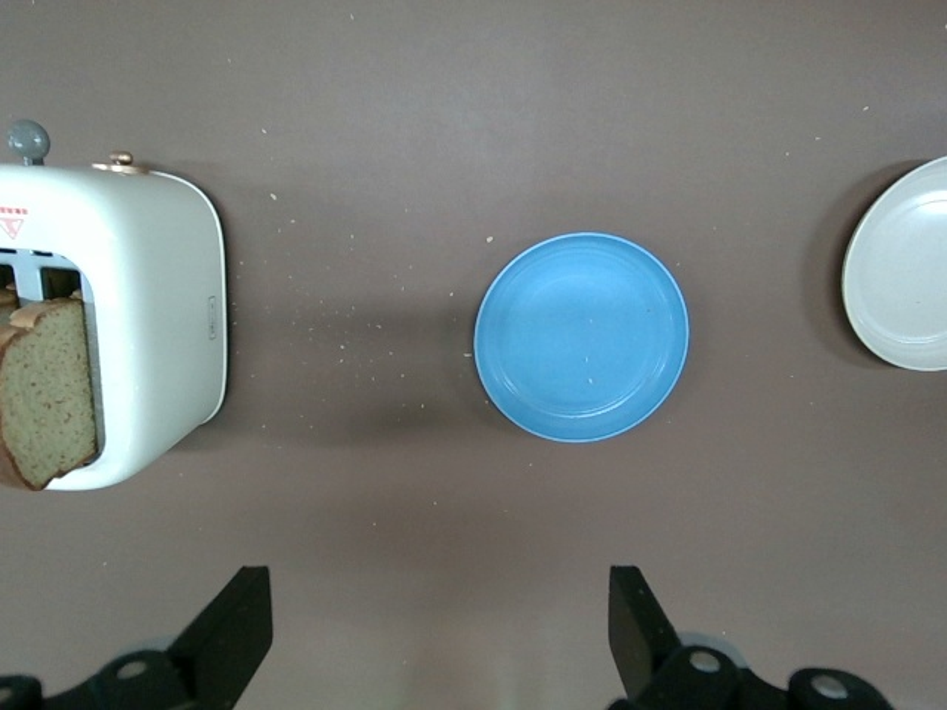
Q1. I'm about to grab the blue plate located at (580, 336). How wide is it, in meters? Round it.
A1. 0.20 meters

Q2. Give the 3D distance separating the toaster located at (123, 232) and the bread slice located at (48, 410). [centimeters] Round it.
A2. 12 centimeters

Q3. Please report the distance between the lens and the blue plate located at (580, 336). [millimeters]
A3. 548 millimeters

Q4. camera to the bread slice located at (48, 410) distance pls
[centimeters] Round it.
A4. 35 centimeters

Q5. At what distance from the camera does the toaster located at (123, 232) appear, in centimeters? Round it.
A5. 37 centimeters

